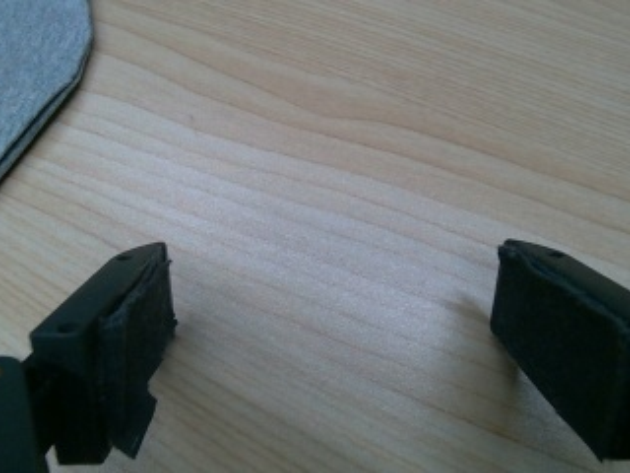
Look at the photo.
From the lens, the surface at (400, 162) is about 13cm away.
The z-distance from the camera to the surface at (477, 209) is 12cm.
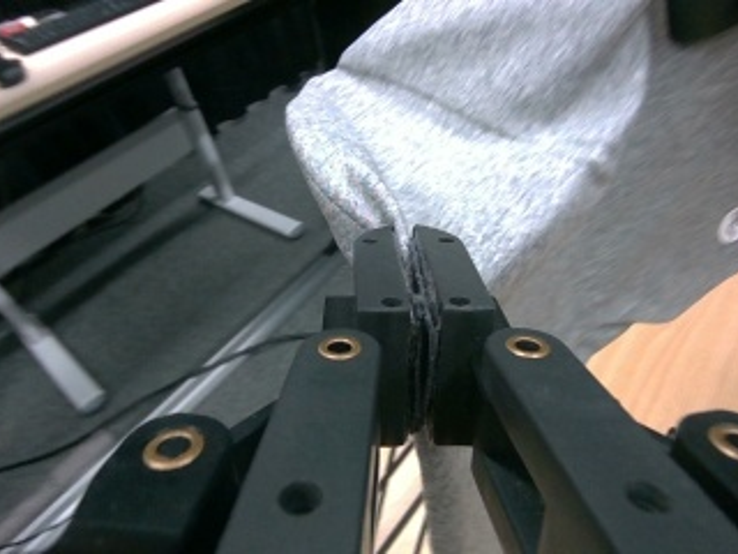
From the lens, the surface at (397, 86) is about 19cm away.
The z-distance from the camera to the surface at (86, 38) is 105cm.
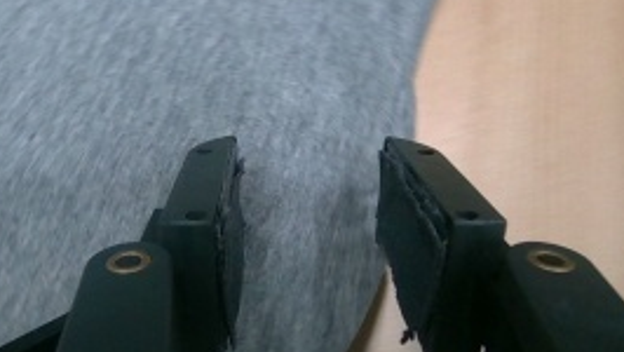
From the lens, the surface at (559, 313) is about 6cm away.
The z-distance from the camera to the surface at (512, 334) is 7cm.
